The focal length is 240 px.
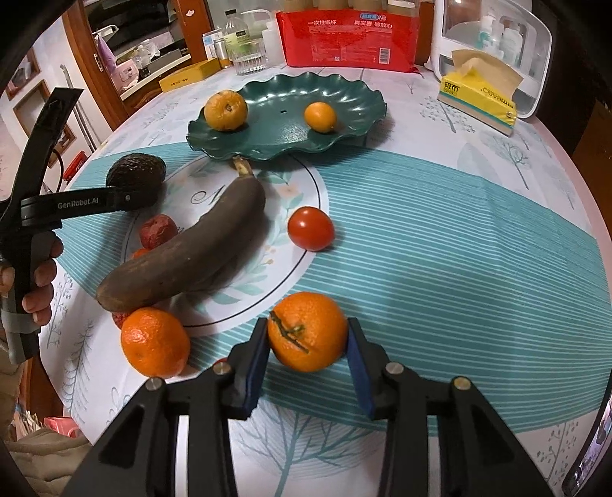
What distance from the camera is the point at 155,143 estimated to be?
281 mm

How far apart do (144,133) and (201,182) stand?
0.953ft

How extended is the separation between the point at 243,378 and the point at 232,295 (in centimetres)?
8.2

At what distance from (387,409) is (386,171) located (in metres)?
0.187

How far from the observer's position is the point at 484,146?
20.7 cm

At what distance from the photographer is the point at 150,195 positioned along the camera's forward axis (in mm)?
189

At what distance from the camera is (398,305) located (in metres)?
0.134

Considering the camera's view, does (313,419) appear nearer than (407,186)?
Yes

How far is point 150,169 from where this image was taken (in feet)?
0.588

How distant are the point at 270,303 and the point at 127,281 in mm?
90

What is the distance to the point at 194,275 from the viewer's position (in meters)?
0.128

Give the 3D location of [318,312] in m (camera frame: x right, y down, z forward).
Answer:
(0.005, 0.023, 0.107)

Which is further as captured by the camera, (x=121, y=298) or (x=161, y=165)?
(x=161, y=165)

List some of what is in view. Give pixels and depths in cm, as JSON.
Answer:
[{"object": "small citrus", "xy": [320, 117], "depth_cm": 19.8}, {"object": "mandarin", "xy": [307, 331], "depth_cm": 10.2}, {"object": "blackened banana", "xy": [184, 256], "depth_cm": 12.2}, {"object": "red tomato", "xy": [311, 228], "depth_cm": 14.0}, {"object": "green wavy plate", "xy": [344, 96], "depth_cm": 25.4}]

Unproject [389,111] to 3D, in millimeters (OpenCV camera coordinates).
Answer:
(109, -201, 248)

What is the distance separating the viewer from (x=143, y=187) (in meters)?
0.177

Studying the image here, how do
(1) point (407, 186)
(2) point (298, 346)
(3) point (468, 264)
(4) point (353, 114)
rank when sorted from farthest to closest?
(4) point (353, 114) > (1) point (407, 186) > (3) point (468, 264) > (2) point (298, 346)

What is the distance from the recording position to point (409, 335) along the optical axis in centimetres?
12.4
